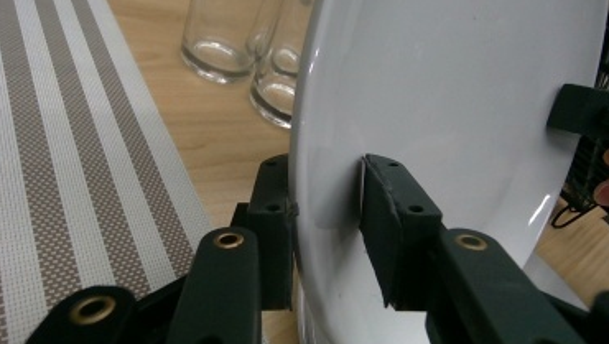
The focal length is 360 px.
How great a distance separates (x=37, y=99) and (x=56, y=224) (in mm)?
80

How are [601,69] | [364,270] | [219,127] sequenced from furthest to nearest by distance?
[601,69], [219,127], [364,270]

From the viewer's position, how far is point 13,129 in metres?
0.163

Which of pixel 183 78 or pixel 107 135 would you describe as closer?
pixel 107 135

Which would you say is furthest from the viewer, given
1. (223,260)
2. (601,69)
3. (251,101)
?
(601,69)

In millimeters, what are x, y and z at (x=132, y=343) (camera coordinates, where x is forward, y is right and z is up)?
(57, -28, -27)

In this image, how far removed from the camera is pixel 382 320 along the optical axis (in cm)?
11.9

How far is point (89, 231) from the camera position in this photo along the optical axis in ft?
0.483

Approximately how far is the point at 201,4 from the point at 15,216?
0.553 ft

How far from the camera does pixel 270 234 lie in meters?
0.077

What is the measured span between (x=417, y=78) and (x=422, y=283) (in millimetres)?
67

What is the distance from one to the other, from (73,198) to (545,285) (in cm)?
31.4

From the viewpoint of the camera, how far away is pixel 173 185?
183 mm

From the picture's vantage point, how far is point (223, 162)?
0.211 meters

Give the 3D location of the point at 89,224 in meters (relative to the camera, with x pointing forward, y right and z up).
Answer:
(0.149, -0.092, -0.022)

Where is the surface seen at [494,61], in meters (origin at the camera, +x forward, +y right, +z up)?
(0.155, 0.082, 0.048)

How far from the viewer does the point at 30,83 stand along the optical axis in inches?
7.29

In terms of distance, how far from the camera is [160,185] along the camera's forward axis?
17.9cm

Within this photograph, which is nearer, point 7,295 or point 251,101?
point 7,295

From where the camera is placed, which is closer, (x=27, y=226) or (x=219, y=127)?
(x=27, y=226)

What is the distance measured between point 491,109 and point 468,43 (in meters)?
0.048

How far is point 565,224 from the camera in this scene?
346 mm

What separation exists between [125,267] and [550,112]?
0.223m
